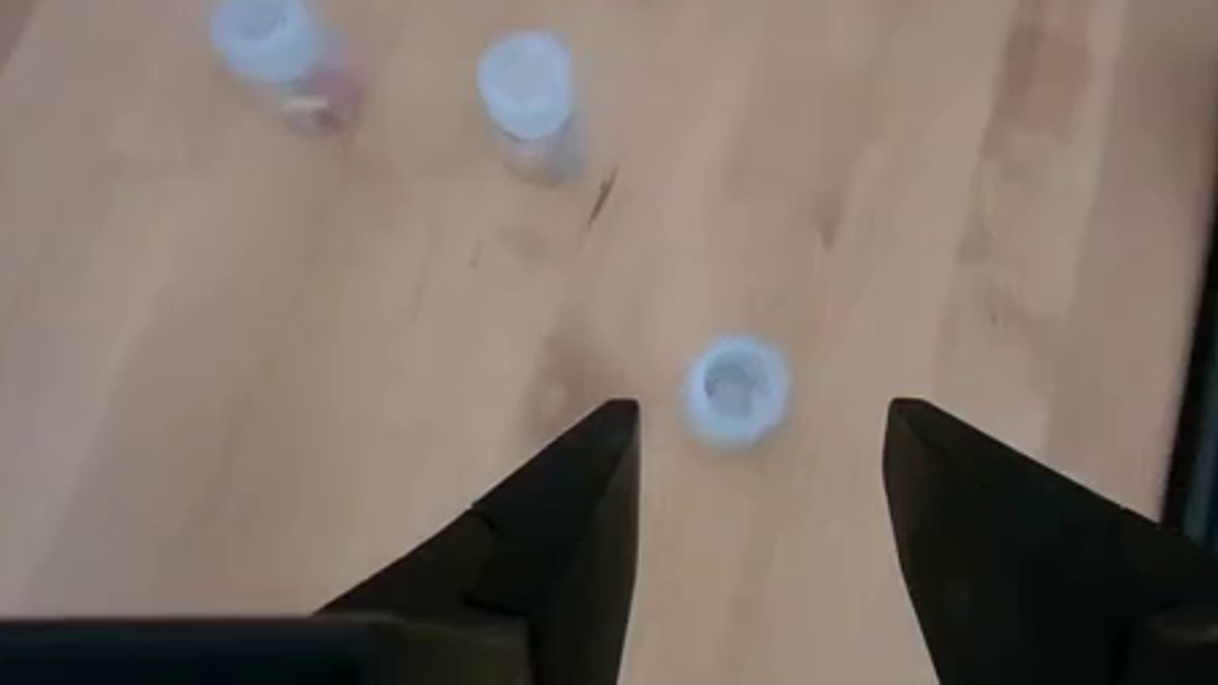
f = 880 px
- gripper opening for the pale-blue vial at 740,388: 3.2 centimeters
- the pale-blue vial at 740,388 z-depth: 27.5 centimeters
